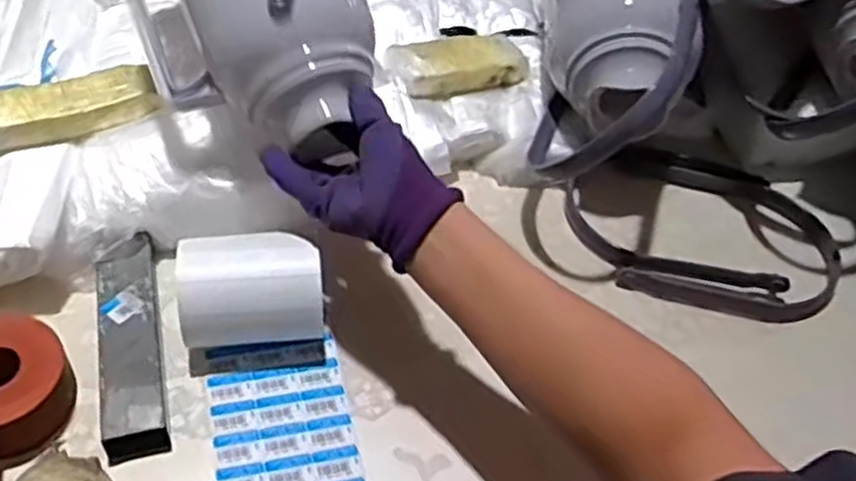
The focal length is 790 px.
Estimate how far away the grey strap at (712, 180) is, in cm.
75.1
